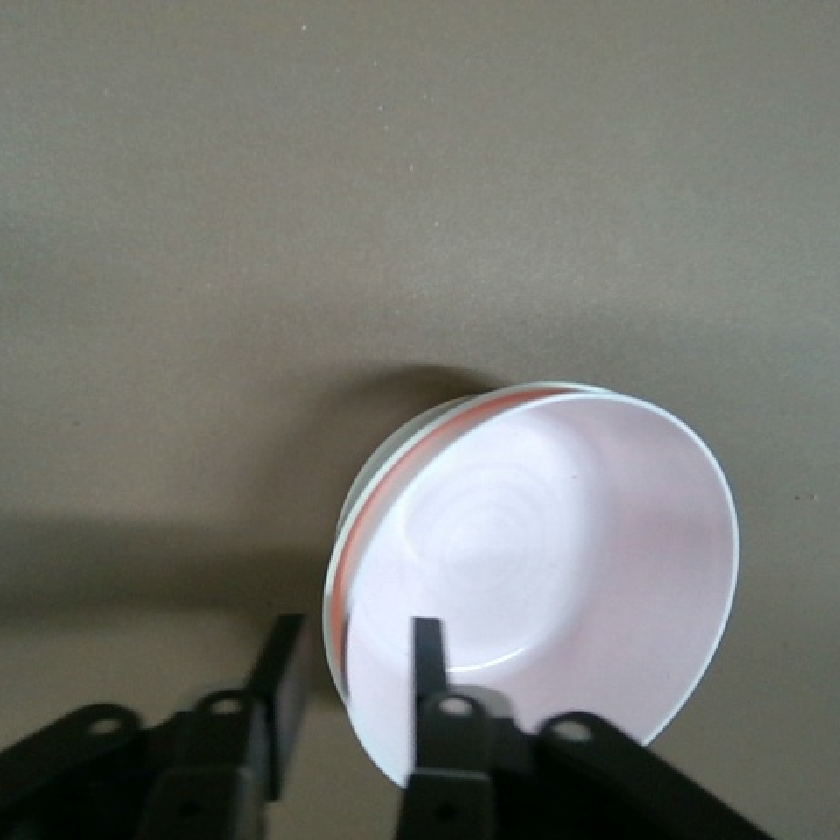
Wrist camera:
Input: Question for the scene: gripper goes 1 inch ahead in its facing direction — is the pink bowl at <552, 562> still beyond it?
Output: Yes.
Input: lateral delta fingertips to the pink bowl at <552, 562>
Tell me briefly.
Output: For the pink bowl at <552, 562>: 2.3 inches right.
